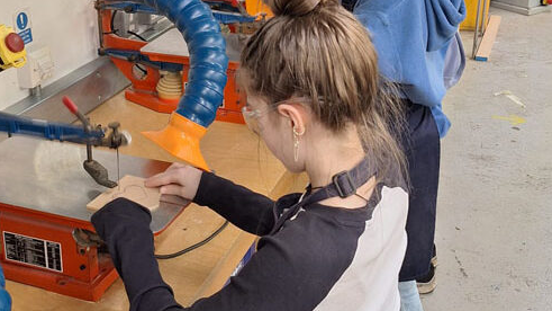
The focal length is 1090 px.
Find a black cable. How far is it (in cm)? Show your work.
Position in the image: (192, 246)
Edges: (159, 259), (228, 223)
Size in pixels = sqrt((228 - 159)^2 + (259 - 223)^2) = 78 px
Physical size ≈ 15.1 cm
Distance from the camera = focal length * physical size / size in pixels = 1090 * 15.1 / 78 = 211.0 cm
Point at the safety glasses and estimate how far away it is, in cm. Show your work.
Position in the image: (258, 113)
Edges: (244, 121), (308, 98)
Size in pixels = sqrt((308 - 244)^2 + (121 - 98)^2) = 68 px
Physical size ≈ 11.0 cm
Distance from the camera = focal length * physical size / size in pixels = 1090 * 11.0 / 68 = 176.3 cm
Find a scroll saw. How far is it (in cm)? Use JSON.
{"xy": [45, 211], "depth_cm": 193.9}
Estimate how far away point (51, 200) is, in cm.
197.9
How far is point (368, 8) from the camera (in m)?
2.153
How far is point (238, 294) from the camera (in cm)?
164.0
